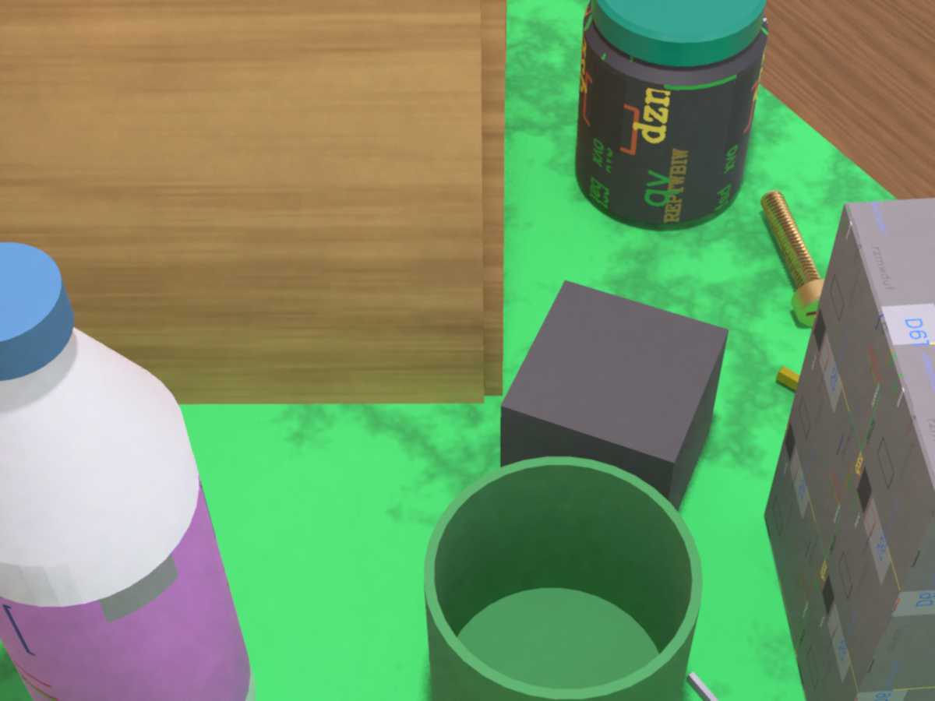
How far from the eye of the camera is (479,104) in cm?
44.8

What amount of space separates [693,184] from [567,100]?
97mm

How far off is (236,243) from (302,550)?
0.365 feet

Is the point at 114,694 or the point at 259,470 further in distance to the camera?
the point at 259,470

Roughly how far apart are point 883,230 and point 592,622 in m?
0.174

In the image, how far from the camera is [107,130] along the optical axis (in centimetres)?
45.8

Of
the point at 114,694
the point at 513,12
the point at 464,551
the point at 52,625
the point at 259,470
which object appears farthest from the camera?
the point at 513,12

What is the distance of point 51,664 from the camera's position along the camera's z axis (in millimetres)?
400

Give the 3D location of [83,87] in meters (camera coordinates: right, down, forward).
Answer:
(-0.114, -0.078, 0.444)

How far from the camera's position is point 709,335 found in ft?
1.662

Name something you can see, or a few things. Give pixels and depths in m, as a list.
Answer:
- bolt (794, 256): 0.592 m

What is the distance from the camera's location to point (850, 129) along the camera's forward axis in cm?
196.8

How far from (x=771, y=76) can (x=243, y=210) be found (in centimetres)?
165.9

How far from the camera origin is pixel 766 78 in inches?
80.08

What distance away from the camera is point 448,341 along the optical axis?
53.6 centimetres

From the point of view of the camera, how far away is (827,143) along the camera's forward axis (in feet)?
2.135

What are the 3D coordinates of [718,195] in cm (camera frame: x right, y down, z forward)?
(10.2, -6.4, 61.0)

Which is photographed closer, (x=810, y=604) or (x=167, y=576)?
(x=167, y=576)
